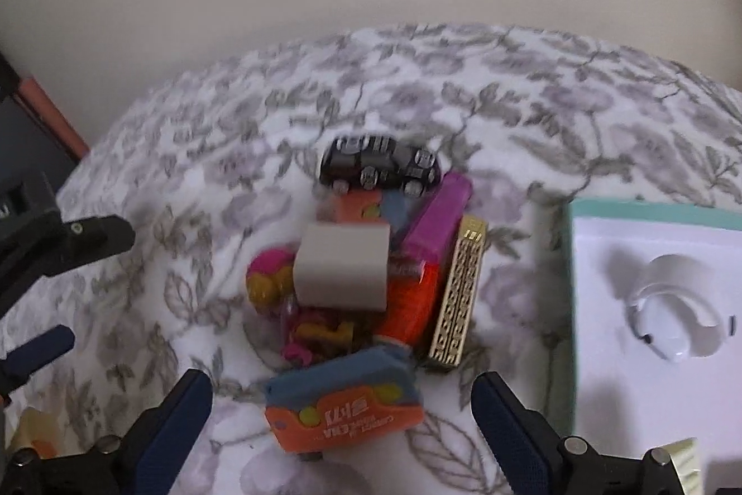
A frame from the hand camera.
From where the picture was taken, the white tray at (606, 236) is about 5.9 inches away.
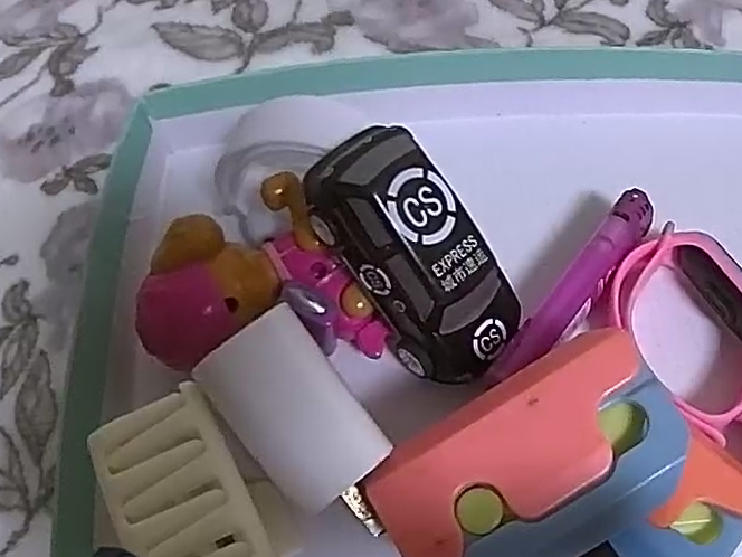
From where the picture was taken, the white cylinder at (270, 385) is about 5.8 inches away.
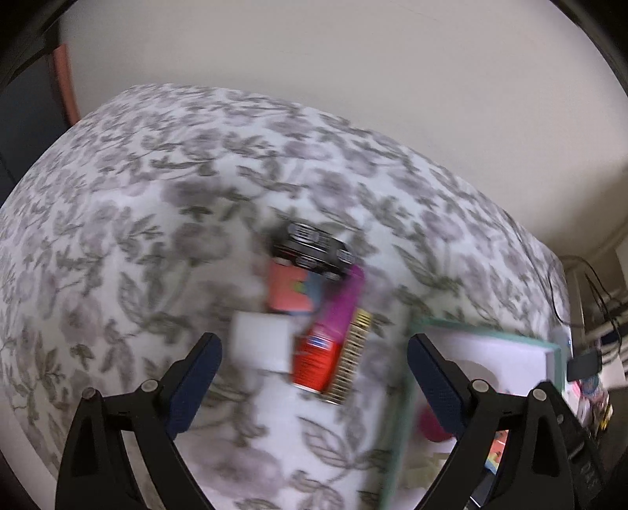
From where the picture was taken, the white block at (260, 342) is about 6.3 inches away.
